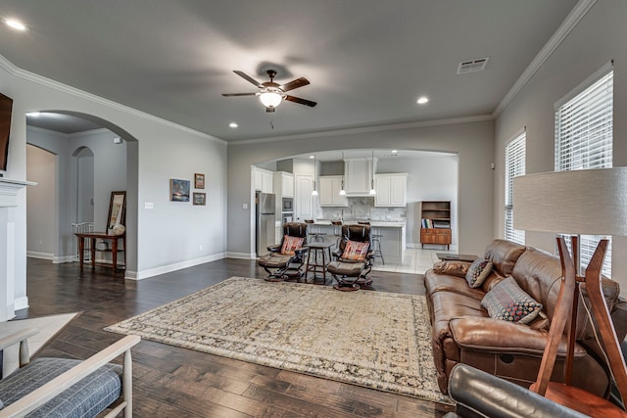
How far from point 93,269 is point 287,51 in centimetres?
571

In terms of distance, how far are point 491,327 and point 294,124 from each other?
4790mm

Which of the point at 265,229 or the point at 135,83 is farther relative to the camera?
the point at 265,229

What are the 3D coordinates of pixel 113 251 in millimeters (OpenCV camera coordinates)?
(-3833, 806, 5219)

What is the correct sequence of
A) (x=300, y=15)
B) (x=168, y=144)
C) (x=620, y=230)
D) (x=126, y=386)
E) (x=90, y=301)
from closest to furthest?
(x=620, y=230)
(x=126, y=386)
(x=300, y=15)
(x=90, y=301)
(x=168, y=144)

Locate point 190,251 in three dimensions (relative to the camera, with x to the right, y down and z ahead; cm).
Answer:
(-266, 91, 591)

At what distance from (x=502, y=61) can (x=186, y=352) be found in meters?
4.42

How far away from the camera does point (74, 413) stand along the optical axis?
1152 mm

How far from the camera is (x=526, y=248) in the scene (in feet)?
8.77

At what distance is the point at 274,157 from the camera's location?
21.5 feet

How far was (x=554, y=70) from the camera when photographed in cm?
267

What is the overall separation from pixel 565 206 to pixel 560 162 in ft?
6.74

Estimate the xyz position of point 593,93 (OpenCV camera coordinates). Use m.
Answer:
(2.17, -0.90, 2.12)

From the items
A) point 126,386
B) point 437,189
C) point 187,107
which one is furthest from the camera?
point 437,189

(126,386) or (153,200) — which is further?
(153,200)

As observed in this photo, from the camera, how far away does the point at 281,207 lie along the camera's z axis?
825 centimetres

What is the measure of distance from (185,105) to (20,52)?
73.2 inches

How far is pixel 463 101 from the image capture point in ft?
13.9

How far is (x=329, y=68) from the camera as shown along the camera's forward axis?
3.23m

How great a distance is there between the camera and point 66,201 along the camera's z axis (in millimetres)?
6352

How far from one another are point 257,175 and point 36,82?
14.5 feet

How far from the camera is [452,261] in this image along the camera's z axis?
360cm

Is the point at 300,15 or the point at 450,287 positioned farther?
the point at 450,287
